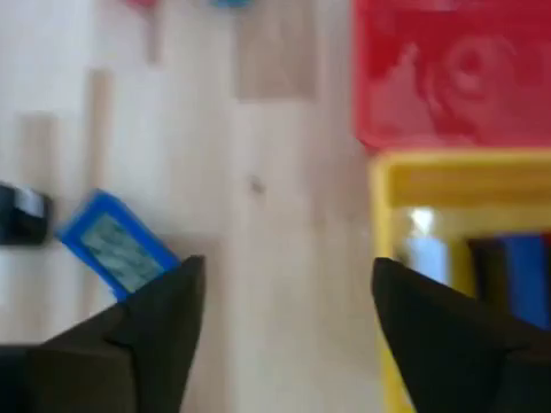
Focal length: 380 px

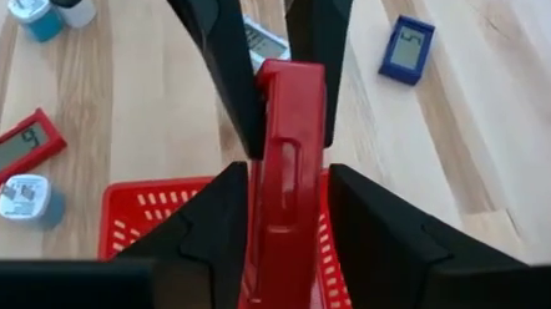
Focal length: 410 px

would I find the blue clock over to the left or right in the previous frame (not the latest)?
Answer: Left.
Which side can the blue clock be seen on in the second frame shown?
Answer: Right.
